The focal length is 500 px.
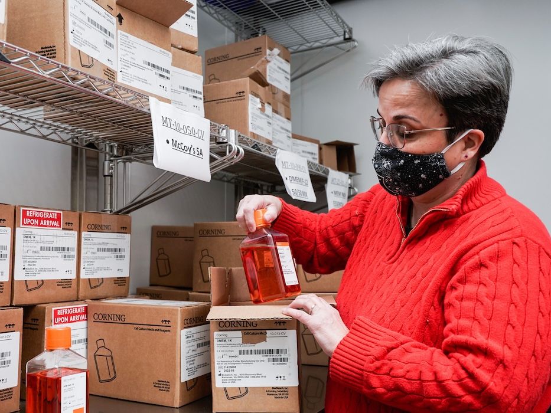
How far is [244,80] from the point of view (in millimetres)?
1604

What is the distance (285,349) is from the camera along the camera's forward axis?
104 cm

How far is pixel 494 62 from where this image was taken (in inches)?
36.1

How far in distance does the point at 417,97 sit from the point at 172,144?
1.65ft

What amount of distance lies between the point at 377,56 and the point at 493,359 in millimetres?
1978

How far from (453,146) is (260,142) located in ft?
2.48

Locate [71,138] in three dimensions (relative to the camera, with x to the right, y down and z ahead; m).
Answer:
(-0.59, -0.20, 1.45)

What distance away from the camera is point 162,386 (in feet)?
3.54

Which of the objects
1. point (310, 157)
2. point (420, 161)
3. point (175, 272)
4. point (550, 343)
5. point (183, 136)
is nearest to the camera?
point (550, 343)

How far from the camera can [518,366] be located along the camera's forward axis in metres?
0.73

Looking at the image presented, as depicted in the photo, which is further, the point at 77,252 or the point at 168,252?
the point at 168,252

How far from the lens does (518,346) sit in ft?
2.40

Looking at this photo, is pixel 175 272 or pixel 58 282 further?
pixel 175 272

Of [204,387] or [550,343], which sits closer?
[550,343]

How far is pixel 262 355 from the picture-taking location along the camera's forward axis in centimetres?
103

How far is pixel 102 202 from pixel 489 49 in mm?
1181

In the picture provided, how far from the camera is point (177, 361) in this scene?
1.07 meters

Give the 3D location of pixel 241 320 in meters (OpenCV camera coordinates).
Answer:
(-0.07, 0.23, 1.03)

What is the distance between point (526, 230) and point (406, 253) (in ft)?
0.71

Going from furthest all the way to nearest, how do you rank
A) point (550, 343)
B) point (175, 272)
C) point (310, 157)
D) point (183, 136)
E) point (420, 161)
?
point (310, 157), point (175, 272), point (183, 136), point (420, 161), point (550, 343)

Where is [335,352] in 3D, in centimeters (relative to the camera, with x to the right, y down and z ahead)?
(10, 25, 85)

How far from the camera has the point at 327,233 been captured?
126 cm

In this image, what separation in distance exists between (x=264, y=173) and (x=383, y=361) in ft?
4.58
